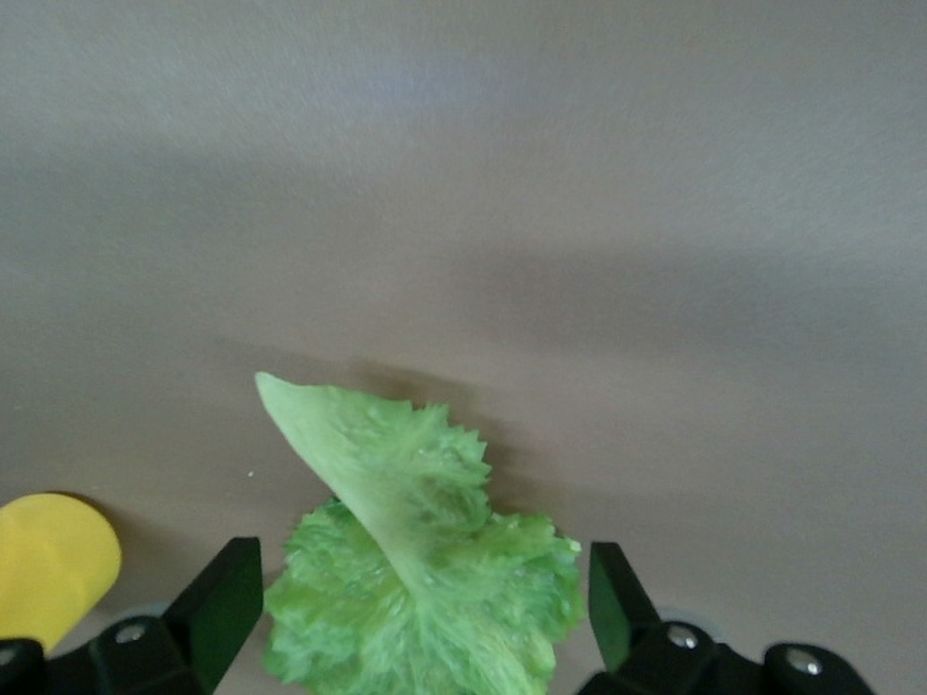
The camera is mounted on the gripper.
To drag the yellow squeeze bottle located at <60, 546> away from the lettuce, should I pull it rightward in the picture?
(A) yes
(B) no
(B) no
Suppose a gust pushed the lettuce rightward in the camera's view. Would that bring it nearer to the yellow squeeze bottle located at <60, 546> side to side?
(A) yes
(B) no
(B) no
